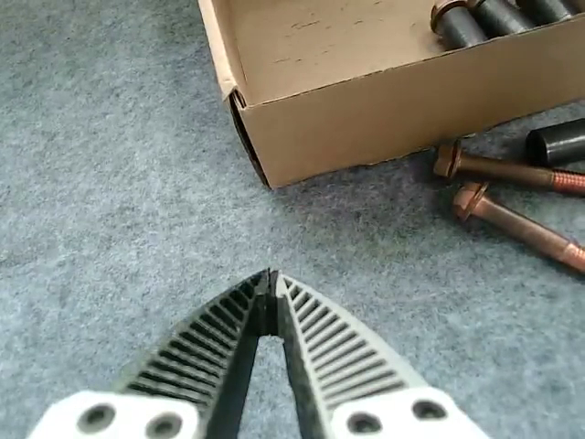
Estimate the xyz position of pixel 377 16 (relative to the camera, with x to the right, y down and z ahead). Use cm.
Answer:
(4.9, -11.7, 24.0)

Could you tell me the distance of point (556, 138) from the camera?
171mm

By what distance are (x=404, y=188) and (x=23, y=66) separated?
26.8cm

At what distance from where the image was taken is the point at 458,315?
160 millimetres

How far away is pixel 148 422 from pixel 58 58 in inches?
11.16

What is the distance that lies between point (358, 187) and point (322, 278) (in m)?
0.05

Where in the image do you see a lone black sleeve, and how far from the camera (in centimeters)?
[557, 141], 17.0 centimeters

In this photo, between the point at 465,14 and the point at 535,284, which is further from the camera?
the point at 465,14

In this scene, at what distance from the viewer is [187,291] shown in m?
0.18

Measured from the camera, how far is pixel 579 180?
16.7cm

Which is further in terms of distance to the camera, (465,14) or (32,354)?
(465,14)

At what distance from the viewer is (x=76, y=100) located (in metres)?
0.26

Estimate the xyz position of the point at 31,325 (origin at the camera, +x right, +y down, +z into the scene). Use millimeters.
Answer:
(-120, 49, 190)

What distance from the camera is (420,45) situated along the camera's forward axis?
22.3 centimetres

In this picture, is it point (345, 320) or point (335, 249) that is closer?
point (345, 320)

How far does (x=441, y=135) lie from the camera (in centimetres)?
18.8

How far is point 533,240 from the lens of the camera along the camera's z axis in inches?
6.28

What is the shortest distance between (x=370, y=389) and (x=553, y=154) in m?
0.14
